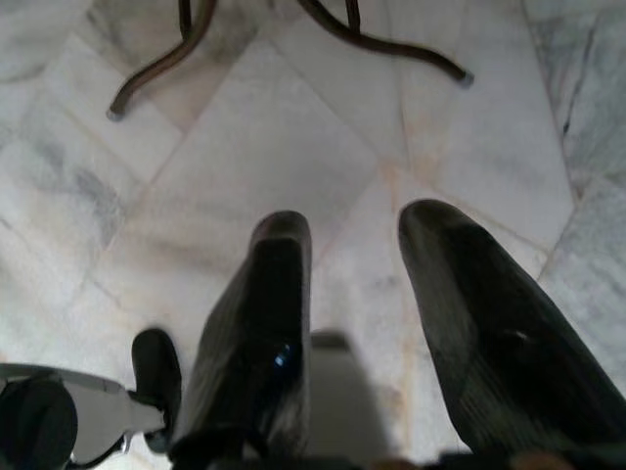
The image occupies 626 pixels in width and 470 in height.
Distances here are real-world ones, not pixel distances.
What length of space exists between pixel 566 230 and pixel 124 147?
0.775 m

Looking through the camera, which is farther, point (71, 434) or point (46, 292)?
point (46, 292)

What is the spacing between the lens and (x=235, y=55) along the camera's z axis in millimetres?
721

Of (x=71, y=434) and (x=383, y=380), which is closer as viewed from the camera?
(x=71, y=434)

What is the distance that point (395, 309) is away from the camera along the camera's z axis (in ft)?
2.116

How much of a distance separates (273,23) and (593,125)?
1.943 ft

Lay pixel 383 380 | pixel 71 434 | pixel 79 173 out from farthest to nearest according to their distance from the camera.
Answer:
pixel 79 173 > pixel 383 380 > pixel 71 434

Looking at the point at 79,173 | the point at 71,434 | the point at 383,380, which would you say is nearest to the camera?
the point at 71,434

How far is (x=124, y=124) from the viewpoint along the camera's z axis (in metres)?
0.712

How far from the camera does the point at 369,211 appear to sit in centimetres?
66.8

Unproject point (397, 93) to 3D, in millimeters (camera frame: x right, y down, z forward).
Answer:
(147, -240, 697)

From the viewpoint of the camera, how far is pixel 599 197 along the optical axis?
660mm

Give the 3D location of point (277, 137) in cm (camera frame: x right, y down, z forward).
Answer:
(-6.4, -16.1, 69.3)

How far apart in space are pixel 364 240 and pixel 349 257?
1.46 inches

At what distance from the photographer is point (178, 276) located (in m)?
0.664

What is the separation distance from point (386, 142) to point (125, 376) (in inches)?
23.19

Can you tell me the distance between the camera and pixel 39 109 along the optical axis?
2.389ft

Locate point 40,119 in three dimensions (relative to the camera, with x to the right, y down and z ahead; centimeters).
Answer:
(-50.3, -20.2, 72.4)

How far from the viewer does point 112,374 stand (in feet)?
2.138

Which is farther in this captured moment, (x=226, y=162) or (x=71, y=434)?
(x=226, y=162)

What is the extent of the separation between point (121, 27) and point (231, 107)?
277 millimetres

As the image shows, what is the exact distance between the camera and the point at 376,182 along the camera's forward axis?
2.214 feet

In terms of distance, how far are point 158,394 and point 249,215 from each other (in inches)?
12.11
